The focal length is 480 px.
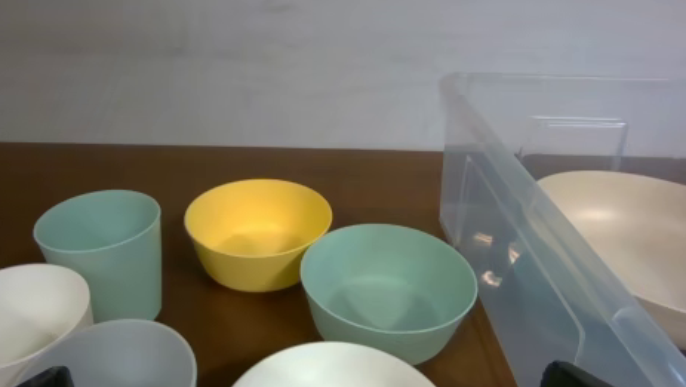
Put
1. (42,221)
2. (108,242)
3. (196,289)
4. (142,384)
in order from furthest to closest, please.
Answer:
(196,289)
(108,242)
(42,221)
(142,384)

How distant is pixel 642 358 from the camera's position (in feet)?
0.584

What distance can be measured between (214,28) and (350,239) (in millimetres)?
332

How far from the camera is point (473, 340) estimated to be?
0.345m

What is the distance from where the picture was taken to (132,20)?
55.1 centimetres

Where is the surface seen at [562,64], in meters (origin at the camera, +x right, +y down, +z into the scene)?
(0.259, -0.152, 0.593)

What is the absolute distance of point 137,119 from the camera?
0.604 meters

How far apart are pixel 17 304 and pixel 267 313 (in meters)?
0.164

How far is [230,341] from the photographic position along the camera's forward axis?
328 mm

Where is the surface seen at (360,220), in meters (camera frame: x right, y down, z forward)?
(0.017, 0.027, 0.481)

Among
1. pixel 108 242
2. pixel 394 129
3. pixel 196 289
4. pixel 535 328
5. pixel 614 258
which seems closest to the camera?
pixel 535 328

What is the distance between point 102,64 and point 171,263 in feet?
1.013

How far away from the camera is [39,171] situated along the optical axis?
0.544m

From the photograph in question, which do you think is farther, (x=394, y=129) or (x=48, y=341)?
(x=394, y=129)

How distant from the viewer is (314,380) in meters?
0.263

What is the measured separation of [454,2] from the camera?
1.825 feet

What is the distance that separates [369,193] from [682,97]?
303mm

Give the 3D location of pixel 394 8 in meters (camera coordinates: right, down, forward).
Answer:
(0.057, -0.207, 0.556)

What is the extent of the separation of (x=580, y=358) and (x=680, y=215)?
0.934 feet

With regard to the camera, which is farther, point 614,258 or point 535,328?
point 614,258

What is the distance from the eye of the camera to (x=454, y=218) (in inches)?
17.04

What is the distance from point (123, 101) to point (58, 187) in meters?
0.142

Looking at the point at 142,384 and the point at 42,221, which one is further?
the point at 42,221
